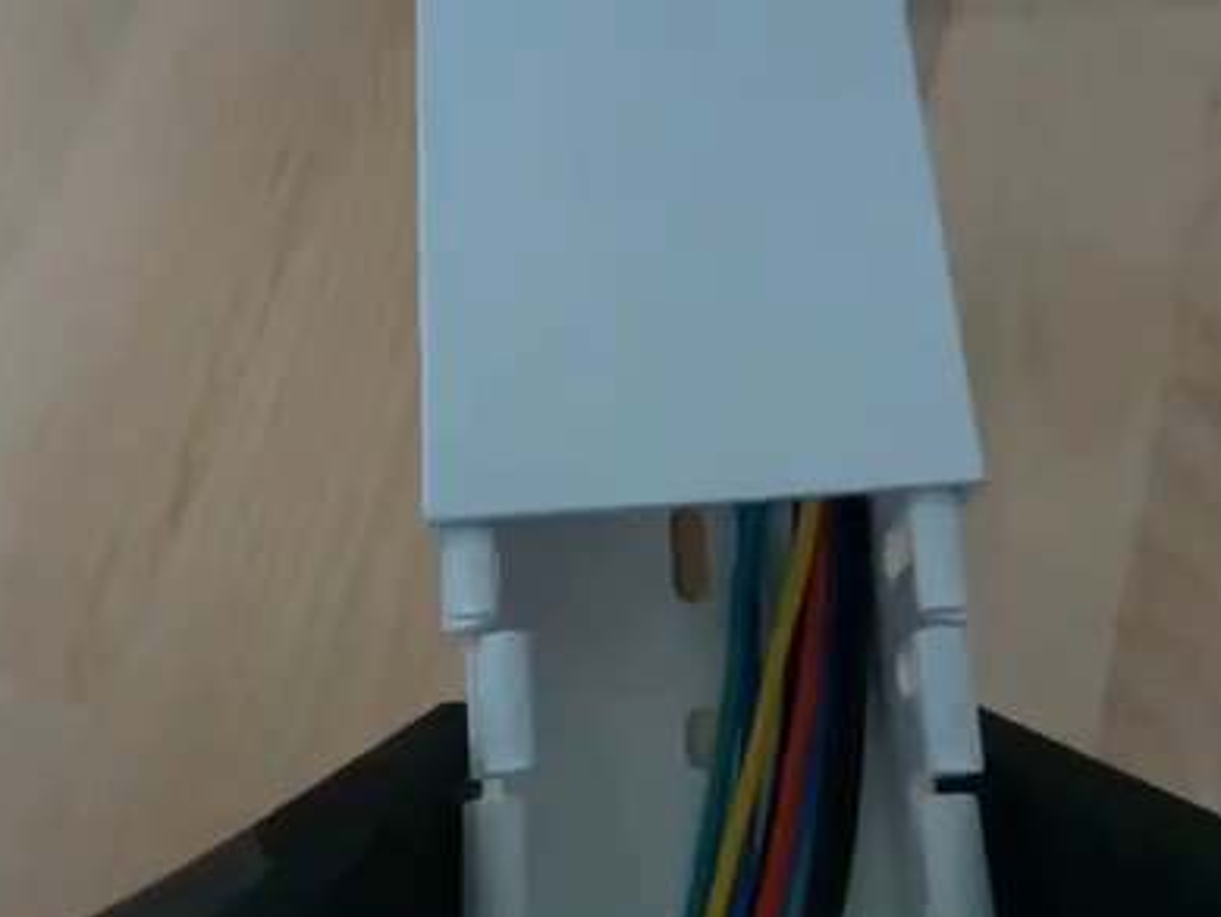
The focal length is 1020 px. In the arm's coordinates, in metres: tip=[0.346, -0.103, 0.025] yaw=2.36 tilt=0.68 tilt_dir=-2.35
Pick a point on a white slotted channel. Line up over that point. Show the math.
White slotted channel: pixel (594, 833)
Going straight down, the gripper lands at: (713, 757)
Gap right in the picture ≈ -0.013 m
Gap up in the picture ≈ -0.008 m
Picture right, in the arm's axes = (cos(yaw), sin(yaw)) = (cos(2.36), sin(2.36)) = (-0.710, 0.704)
Picture up, in the arm's axes = (-sin(yaw), cos(yaw)) = (-0.704, -0.710)
Move = gap right × picture right + gap up × picture up = -0.013 × (-0.710, 0.704) + (-0.008) × (-0.704, -0.710) = (0.015, -0.003) m
New position = tip + move = (0.346, -0.103) + (0.015, -0.003) = (0.361, -0.106) m
Distance to move = √(0.015² + (-0.003)²) = 0.015 m
Lined up already (within 0.02 m)? 0.015 < 0.02, so yes
